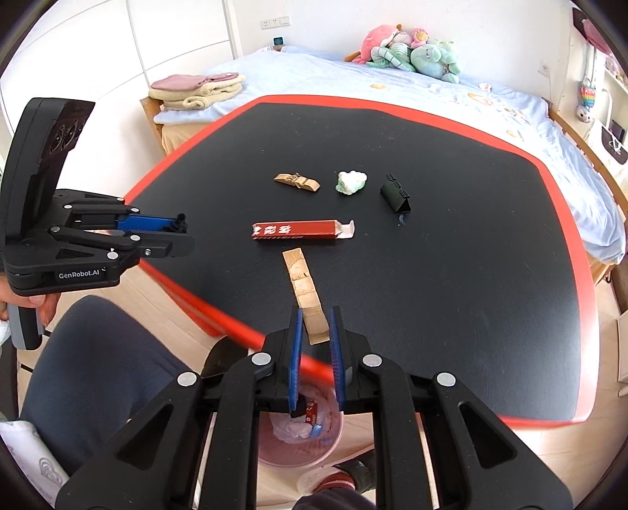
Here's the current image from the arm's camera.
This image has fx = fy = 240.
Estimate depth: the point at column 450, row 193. 254 mm
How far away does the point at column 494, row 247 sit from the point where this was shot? 203 mm
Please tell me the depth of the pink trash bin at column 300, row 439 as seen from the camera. 448 mm
